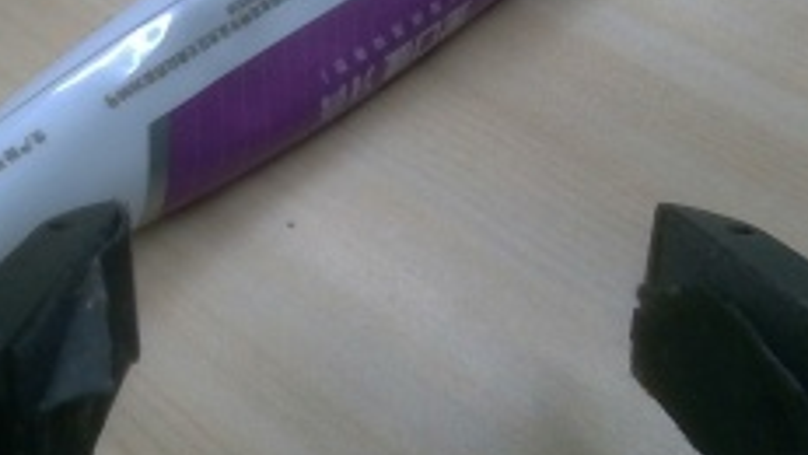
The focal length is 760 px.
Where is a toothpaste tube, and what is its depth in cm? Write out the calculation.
Location: (271, 36)
Edge pixels: (112, 17), (217, 187)
Size in pixels = √((217 − 112)² + (187 − 17)²) = 200 px
Actual size ≈ 3.4 cm
Distance = focal length × actual size ÷ size in pixels = 760 × 3.4 ÷ 200 = 12.9 cm
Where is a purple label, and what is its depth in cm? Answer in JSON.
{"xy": [264, 106], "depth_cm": 13.4}
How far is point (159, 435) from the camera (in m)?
0.128
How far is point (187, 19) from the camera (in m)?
0.127
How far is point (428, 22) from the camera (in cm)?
14.6
